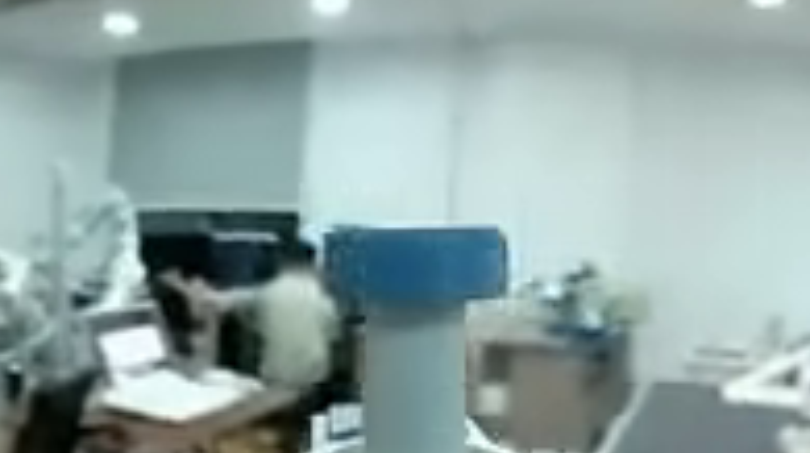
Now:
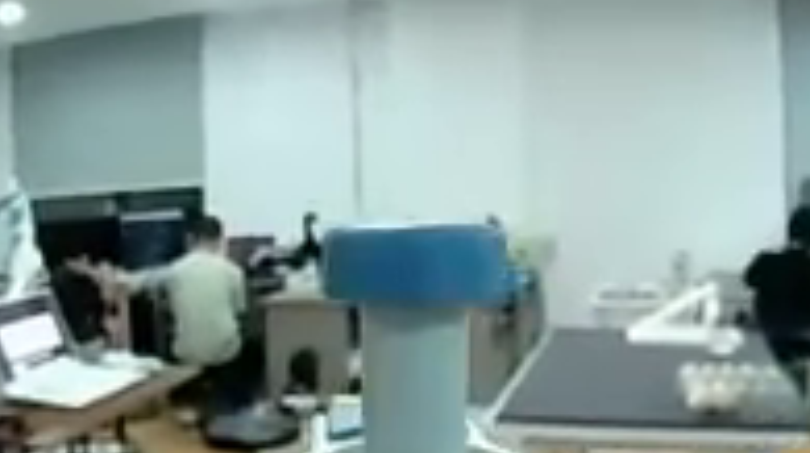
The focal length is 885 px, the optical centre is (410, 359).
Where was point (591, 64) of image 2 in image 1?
[695, 119]
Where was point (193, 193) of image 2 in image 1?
[288, 217]
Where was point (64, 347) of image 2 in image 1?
[166, 360]
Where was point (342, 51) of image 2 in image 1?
[449, 88]
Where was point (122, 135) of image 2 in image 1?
[222, 153]
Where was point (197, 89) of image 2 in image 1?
[301, 114]
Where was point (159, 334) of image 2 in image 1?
[246, 354]
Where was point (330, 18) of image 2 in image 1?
[440, 54]
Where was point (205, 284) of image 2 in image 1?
[296, 309]
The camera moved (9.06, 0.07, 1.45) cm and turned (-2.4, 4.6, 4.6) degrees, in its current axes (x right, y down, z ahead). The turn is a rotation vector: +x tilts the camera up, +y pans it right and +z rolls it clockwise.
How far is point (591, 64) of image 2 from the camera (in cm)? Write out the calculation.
Match in image 1: (695, 119)
Lens distortion: too large to triangulate
Depth ~ 495.5 cm
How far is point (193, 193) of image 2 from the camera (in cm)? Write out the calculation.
Match in image 1: (288, 217)
Lens distortion: too large to triangulate
Depth ~ 561.4 cm
